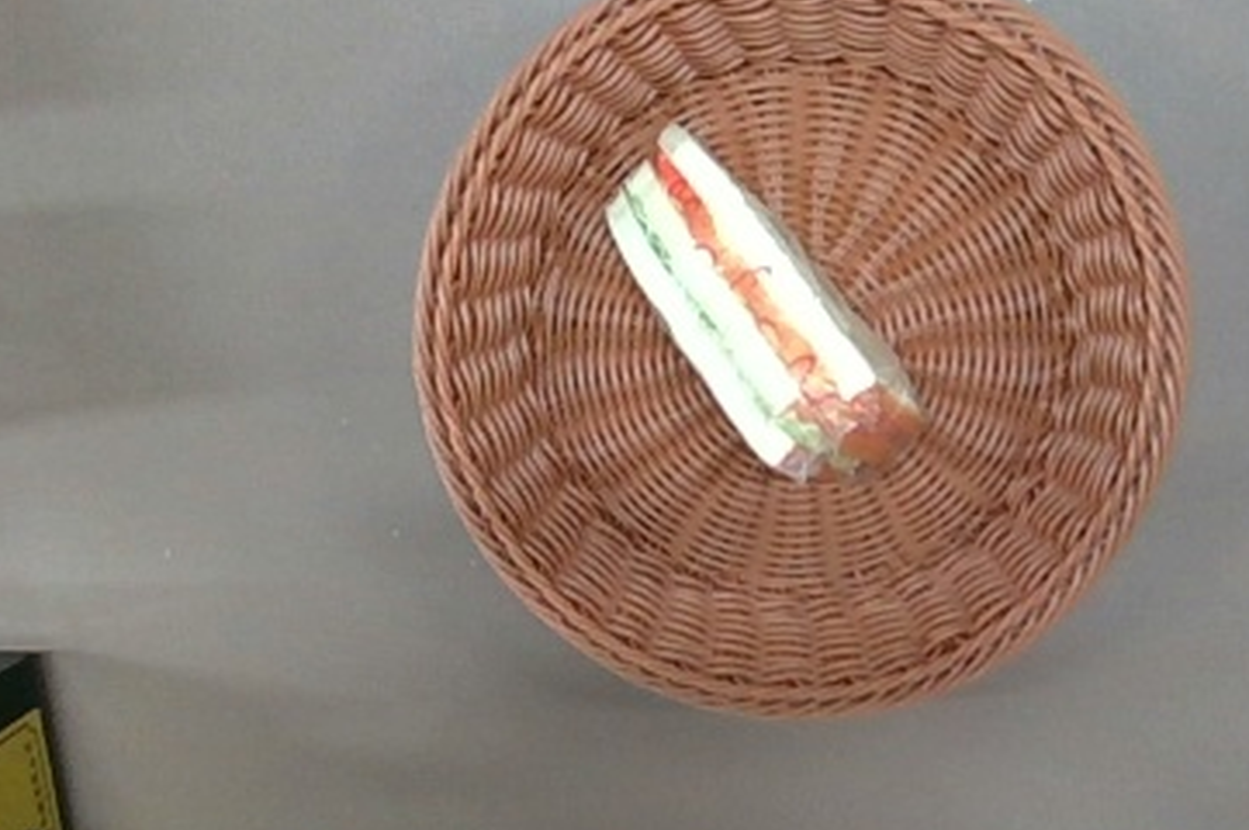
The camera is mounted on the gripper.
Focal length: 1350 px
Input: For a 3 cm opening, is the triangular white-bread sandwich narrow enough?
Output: no
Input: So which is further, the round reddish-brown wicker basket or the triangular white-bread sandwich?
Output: the round reddish-brown wicker basket
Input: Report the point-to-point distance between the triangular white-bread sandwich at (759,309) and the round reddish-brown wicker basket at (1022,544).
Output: 16.0 cm
